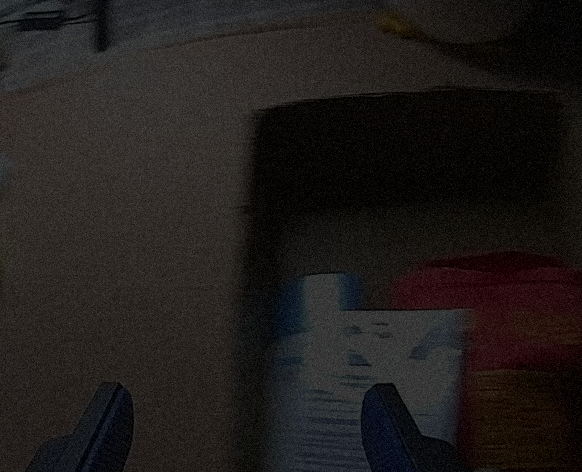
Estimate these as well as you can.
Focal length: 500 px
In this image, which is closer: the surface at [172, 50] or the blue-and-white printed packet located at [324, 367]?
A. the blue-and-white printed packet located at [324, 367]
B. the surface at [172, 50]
A
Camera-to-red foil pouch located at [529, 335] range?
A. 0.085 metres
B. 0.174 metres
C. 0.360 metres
B
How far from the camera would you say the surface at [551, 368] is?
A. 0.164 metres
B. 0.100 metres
A
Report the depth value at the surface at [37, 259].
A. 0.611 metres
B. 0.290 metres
B
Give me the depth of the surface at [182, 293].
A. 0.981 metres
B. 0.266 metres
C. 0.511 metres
B
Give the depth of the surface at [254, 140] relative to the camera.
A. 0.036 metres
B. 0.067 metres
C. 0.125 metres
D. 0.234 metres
D
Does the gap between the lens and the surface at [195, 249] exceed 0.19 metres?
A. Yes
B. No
A
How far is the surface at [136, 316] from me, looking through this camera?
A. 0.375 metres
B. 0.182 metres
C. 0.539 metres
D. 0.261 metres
D
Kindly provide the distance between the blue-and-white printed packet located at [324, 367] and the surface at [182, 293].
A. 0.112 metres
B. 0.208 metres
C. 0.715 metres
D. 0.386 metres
A
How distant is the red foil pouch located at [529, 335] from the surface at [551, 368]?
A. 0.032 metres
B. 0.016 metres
B
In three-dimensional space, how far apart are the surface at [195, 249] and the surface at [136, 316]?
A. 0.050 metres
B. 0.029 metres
A
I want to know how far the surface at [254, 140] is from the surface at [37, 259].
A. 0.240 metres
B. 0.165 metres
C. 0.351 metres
B
